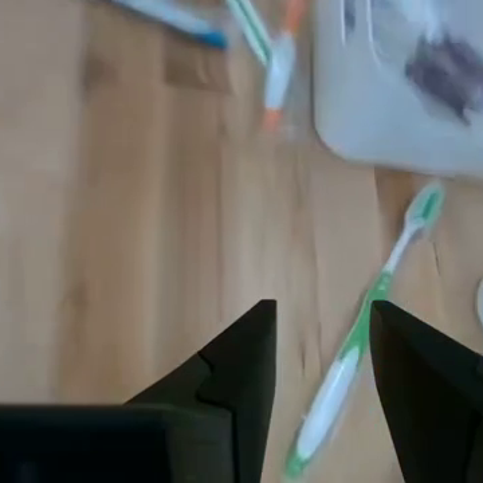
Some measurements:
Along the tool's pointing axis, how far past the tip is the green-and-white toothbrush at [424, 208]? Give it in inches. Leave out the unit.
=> 6.9
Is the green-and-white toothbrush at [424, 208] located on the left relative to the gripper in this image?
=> No
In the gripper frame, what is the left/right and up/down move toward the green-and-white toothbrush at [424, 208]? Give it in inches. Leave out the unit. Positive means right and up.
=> 3.2, -0.9
